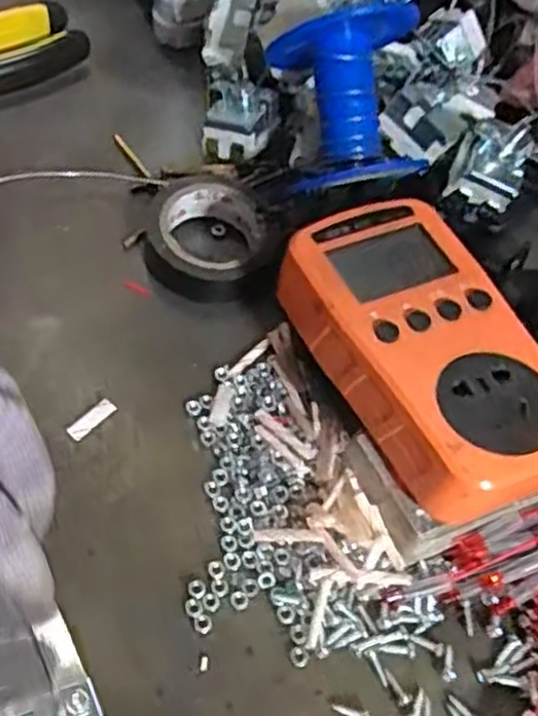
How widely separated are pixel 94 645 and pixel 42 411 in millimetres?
109

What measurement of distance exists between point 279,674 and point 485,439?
112mm

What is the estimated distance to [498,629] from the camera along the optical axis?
10.71 inches

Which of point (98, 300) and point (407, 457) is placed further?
point (98, 300)

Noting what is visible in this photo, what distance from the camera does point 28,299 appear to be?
1.081 feet

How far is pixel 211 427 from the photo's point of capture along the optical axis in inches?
12.03

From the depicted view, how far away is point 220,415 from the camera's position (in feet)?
1.01

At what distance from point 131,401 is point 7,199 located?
0.421 feet

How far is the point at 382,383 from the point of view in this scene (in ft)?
0.84

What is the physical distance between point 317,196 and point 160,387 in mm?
113

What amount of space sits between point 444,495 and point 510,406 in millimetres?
41

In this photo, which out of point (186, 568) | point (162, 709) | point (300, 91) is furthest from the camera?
point (300, 91)

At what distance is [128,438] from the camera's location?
0.30m

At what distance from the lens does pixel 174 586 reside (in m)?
0.26

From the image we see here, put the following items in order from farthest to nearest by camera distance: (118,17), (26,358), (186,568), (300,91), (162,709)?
(118,17) → (300,91) → (26,358) → (186,568) → (162,709)

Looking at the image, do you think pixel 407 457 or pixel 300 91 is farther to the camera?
pixel 300 91

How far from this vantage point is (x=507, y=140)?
373 millimetres

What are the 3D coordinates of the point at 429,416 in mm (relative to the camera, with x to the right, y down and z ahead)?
(54, 22, 247)

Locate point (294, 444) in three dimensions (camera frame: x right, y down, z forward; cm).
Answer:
(1.0, 3.8, 29.9)

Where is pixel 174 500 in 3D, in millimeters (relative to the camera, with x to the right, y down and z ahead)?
(-40, 60, 285)

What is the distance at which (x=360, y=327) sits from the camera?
26.8 centimetres

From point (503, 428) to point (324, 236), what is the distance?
10.1 centimetres

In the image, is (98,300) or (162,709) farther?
(98,300)
